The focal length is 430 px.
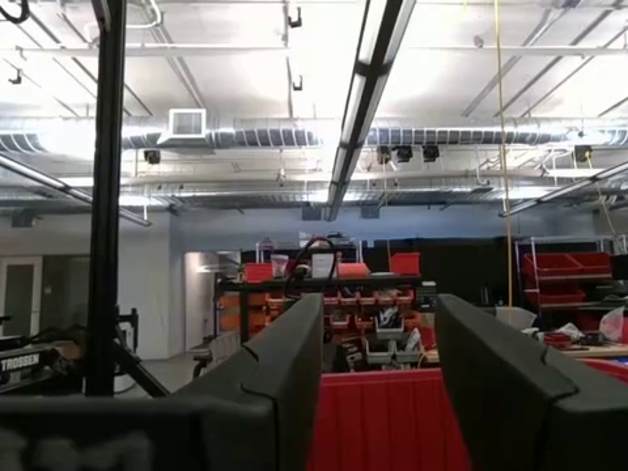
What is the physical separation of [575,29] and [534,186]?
2336 millimetres

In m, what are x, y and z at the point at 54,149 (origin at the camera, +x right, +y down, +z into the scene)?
(-2.322, -0.767, 3.890)

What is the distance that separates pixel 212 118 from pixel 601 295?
4092mm

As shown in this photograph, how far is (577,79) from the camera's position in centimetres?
340.9

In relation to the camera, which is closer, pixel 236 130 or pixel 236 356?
pixel 236 356

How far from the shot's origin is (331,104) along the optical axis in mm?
3735

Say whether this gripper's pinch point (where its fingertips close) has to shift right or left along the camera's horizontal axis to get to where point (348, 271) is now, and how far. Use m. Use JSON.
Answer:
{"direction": "right", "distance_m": 0.176}

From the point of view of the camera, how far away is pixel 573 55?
2.865m

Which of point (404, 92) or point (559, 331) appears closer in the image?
point (559, 331)

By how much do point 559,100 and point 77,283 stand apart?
5.798 metres

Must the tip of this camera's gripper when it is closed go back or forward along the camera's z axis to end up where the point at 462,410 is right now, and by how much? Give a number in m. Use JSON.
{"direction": "back", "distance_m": 0.022}

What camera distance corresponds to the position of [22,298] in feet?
17.765

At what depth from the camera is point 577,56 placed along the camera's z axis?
9.820ft

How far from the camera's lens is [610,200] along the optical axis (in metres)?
5.168

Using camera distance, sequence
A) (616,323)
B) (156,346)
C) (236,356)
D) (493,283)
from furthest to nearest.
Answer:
(156,346) → (493,283) → (616,323) → (236,356)

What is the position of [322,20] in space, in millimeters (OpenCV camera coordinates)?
(58, -1404, 2748)

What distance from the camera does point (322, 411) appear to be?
0.485 meters

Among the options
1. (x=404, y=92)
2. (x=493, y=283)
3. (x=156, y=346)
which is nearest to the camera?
(x=404, y=92)

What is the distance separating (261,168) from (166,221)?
1644mm

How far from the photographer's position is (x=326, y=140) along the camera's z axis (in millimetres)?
3847

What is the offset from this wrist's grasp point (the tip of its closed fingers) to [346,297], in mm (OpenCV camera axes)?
(164, 326, 2236)

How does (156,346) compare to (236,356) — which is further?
(156,346)

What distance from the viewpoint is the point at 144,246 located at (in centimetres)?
550.9

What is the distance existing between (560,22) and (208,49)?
94.74 inches

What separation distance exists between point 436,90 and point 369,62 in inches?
67.86

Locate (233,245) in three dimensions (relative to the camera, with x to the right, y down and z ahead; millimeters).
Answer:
(-1012, 125, 5428)

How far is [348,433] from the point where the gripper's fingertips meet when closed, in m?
0.427
